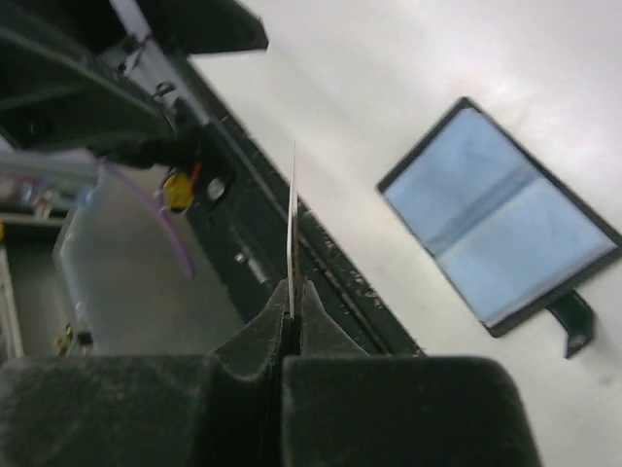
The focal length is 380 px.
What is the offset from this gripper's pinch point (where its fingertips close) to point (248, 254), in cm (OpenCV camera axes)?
(-7.2, 0.3, 30.7)

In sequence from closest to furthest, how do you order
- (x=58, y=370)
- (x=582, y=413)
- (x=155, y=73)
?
1. (x=58, y=370)
2. (x=582, y=413)
3. (x=155, y=73)

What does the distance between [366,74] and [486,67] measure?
0.365ft

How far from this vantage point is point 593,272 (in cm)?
23.7

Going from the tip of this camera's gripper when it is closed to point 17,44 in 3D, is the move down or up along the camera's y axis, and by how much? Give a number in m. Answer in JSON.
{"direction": "up", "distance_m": 0.087}

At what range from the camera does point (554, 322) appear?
253 millimetres

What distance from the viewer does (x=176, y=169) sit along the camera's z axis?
0.536 meters

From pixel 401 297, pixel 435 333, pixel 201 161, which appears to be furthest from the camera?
pixel 201 161

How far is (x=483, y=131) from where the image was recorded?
28.5 centimetres

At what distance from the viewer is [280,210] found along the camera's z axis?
42.9 centimetres

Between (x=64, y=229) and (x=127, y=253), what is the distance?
0.350 metres

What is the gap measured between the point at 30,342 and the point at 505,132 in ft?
7.922

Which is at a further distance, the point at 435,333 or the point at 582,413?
the point at 435,333

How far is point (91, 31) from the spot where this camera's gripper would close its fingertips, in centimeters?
18.5

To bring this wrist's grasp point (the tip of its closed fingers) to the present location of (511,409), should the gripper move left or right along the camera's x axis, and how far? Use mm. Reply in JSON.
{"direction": "right", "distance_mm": 22}

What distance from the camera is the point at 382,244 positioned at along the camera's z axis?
34.1cm

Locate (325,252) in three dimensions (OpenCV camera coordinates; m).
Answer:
(0.011, 0.017, 0.385)

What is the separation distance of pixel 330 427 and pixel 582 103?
299mm

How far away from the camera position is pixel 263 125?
452 mm

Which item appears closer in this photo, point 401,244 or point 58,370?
point 58,370

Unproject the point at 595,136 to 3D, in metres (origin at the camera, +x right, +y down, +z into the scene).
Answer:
(0.182, -0.064, 0.244)

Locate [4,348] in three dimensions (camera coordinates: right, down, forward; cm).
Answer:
(-144.8, 52.9, 176.5)

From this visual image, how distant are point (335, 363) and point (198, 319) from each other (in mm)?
515

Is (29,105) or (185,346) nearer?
(29,105)

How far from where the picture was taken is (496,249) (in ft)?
0.896

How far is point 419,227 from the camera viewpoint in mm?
315

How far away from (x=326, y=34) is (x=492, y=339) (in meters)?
0.332
